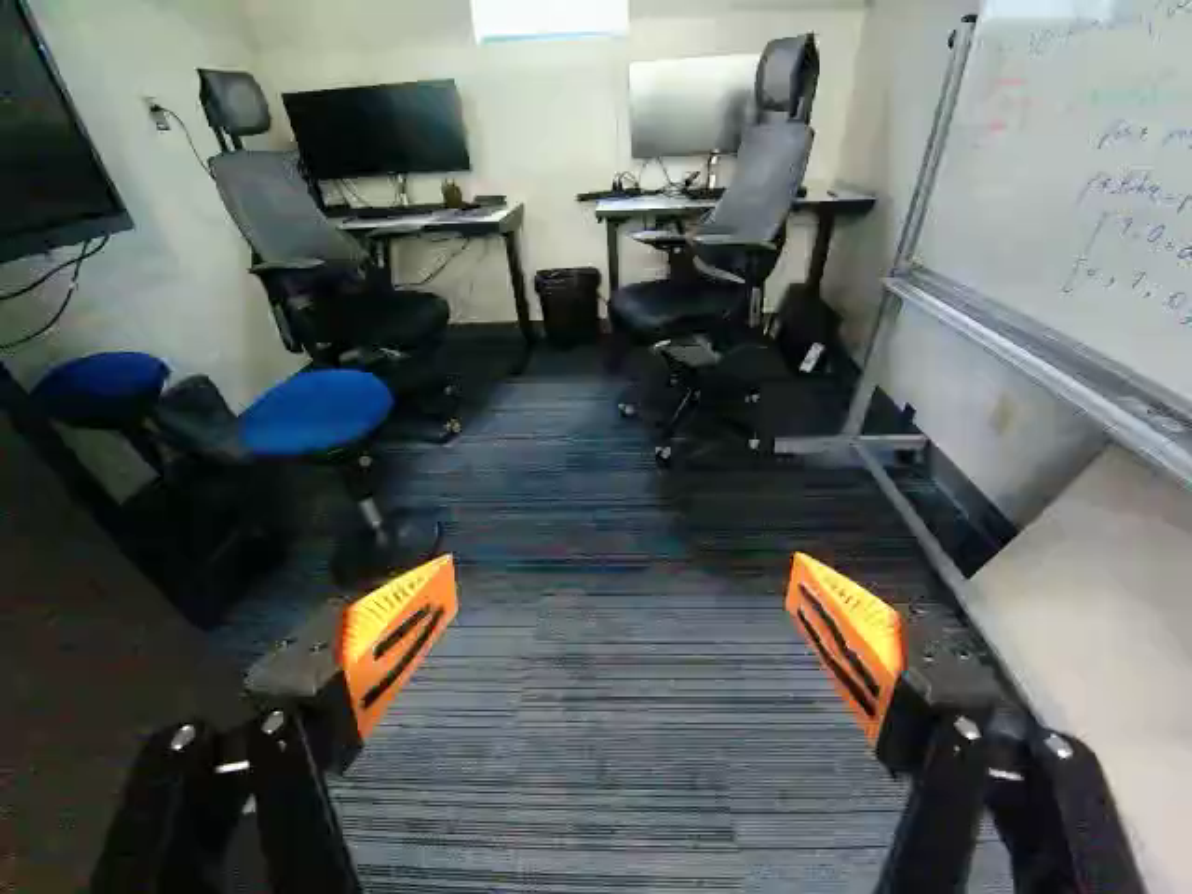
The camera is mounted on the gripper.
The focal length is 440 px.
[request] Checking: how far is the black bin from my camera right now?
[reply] 2.46 meters.
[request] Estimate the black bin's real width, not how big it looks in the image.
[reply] 0.31 meters.
